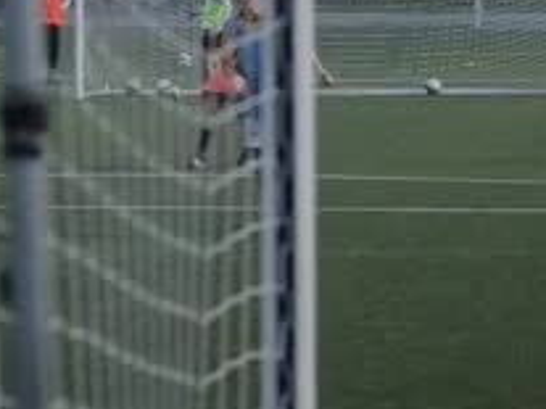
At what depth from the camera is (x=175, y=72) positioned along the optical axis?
22.6 feet

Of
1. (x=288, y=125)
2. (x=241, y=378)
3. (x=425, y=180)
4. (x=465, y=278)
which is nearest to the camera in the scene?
(x=288, y=125)

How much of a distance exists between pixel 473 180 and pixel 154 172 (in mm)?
13673

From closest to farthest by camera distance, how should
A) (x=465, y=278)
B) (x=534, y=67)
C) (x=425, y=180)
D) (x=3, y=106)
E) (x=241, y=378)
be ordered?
(x=3, y=106), (x=241, y=378), (x=465, y=278), (x=425, y=180), (x=534, y=67)

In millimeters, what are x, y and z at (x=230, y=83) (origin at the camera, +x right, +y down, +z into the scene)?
(-125, -359, 7023)

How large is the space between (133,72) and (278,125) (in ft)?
3.40

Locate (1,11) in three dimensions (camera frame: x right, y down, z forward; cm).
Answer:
(-43, -30, 372)

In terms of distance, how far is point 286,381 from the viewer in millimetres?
5406

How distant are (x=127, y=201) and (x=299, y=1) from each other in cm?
74

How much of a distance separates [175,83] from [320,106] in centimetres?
2413

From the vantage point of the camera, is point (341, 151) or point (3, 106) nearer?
point (3, 106)

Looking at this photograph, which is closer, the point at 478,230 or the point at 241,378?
the point at 241,378

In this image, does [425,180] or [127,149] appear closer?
[127,149]

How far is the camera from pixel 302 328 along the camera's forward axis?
5.33 meters

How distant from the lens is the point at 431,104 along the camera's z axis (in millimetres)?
31002

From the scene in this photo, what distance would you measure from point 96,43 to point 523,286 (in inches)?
273

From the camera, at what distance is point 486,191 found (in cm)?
1865

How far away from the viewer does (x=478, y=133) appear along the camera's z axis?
82.8 feet

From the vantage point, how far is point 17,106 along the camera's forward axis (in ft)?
12.2

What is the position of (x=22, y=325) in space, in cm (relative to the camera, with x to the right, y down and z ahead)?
(-39, 19, 372)

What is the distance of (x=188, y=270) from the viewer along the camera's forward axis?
238 inches

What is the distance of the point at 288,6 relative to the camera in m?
5.30

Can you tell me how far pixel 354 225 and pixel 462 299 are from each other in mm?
3636
